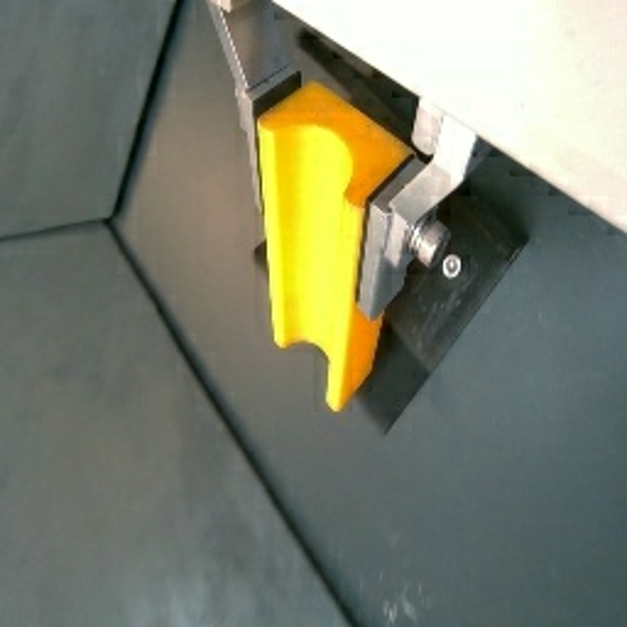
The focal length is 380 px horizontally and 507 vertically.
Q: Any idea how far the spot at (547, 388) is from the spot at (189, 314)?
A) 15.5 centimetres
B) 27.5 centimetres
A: B
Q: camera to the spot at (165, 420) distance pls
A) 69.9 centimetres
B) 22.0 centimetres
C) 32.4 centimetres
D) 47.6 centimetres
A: C
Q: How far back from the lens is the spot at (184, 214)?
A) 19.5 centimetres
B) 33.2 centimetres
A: B
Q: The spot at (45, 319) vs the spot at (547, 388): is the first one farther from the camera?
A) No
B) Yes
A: B
